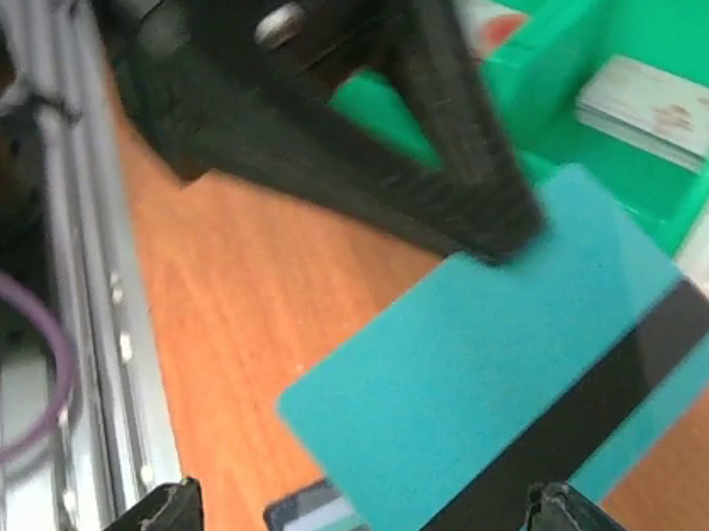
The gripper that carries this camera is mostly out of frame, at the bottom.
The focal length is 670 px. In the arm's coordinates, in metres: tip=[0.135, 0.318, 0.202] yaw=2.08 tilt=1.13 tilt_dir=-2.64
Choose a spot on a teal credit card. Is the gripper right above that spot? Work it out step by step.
Teal credit card: pixel (540, 368)
Where the gripper would land: below the image
Gap right in the image ≈ 0.034 m
Gap up in the image ≈ 0.035 m
Image right, in the arm's axes = (cos(yaw), sin(yaw)) = (cos(2.08), sin(2.08)) = (-0.487, 0.873)
Image up, in the arm's axes = (-sin(yaw), cos(yaw)) = (-0.873, -0.487)
Move = gap right × image right + gap up × image up = 0.034 × (-0.487, 0.873) + 0.035 × (-0.873, -0.487) = (-0.047, 0.013) m
New position = tip + move = (0.135, 0.318) + (-0.047, 0.013) = (0.088, 0.331) m
Distance to move = √((-0.047)² + 0.013²) = 0.049 m
Lined up (within 0.02 m)? 0.049 ≥ 0.02, so no
